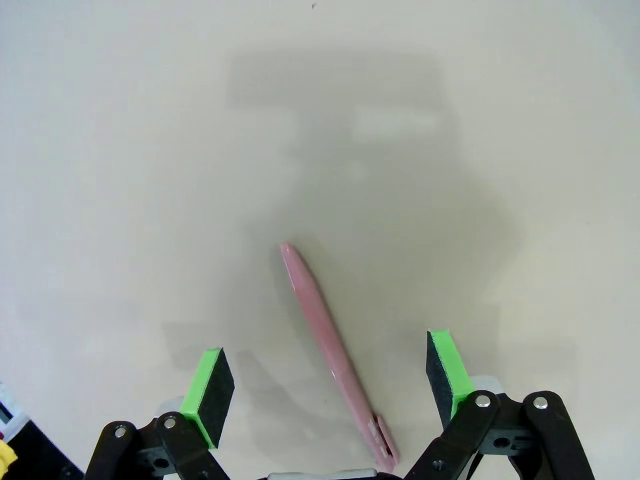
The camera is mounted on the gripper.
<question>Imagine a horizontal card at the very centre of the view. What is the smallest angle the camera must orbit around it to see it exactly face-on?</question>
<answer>approximately 18°</answer>
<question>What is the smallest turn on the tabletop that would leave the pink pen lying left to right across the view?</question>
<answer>approximately 68°</answer>
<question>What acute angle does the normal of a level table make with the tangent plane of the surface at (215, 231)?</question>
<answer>approximately 90°</answer>
